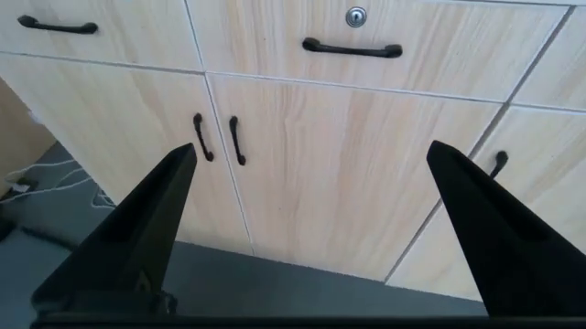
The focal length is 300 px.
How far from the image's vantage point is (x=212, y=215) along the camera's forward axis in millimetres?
822

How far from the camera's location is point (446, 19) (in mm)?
355

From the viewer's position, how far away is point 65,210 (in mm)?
1336

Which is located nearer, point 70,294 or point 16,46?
point 70,294

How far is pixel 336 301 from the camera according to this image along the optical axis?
977 mm

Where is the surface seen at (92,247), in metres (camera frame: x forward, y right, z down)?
(0.073, -0.049, 0.020)

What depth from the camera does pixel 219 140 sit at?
0.571m

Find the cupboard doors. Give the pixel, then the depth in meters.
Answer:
[320, 164], 0.583 meters

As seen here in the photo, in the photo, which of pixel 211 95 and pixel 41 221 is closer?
pixel 211 95

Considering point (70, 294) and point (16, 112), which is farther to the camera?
point (16, 112)

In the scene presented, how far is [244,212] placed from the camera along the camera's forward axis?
777 millimetres

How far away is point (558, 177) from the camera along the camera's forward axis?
53.7 centimetres

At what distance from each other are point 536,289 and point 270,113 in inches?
17.92

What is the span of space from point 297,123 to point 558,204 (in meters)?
0.552

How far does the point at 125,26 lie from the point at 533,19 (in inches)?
20.54

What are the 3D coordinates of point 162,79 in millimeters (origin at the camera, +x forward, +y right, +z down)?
(482, -209, -137)

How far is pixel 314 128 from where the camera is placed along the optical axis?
514 millimetres

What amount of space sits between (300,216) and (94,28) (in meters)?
0.552
